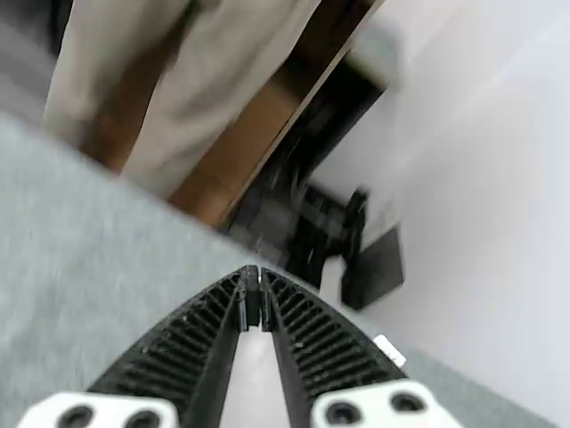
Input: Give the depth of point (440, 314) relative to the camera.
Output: 0.794 m
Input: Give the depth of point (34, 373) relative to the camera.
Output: 0.375 m
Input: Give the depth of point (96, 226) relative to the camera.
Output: 0.511 m
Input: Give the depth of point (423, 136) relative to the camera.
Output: 0.955 m
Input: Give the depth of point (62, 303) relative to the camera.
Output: 0.428 m
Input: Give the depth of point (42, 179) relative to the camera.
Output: 0.514 m
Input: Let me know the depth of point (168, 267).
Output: 0.520 m
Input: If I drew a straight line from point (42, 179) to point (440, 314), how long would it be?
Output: 0.719 m
